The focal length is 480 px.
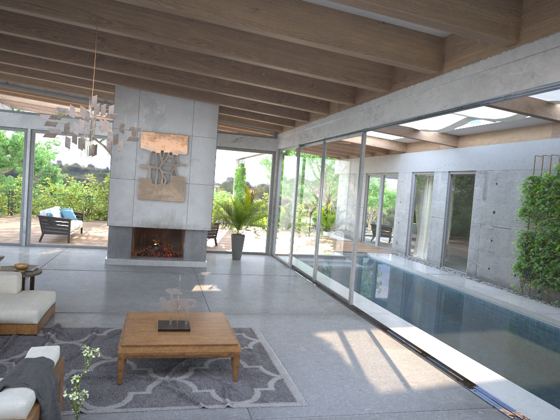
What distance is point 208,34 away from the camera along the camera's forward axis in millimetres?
5767

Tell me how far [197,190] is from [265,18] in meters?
5.62

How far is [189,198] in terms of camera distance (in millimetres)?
9912

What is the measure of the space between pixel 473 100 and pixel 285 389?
3.23m

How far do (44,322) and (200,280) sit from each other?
3454 millimetres

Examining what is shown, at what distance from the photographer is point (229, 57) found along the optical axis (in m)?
5.92

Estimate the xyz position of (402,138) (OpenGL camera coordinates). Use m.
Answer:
(3.50, 2.06, -13.90)

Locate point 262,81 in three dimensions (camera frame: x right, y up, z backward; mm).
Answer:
(-254, 1890, -7148)

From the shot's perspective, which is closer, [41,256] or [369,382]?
[369,382]

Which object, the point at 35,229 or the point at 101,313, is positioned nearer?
the point at 101,313

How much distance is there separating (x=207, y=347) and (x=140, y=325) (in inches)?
32.5

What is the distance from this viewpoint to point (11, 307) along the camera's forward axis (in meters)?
5.15

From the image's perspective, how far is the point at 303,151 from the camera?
10.7 meters

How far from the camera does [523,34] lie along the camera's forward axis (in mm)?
4063

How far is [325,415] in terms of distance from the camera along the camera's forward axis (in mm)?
3849

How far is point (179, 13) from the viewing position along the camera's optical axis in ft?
15.2

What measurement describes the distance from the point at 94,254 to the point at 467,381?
27.8 feet

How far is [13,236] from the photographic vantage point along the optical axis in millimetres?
11124

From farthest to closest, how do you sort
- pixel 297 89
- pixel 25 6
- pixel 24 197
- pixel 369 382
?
1. pixel 24 197
2. pixel 297 89
3. pixel 25 6
4. pixel 369 382

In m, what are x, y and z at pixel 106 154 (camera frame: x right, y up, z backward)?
(-4.10, 1.32, -11.50)

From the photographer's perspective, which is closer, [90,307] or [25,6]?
[25,6]

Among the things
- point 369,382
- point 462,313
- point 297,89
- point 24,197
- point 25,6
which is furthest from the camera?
point 24,197

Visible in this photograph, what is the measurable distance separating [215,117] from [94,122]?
6003 millimetres
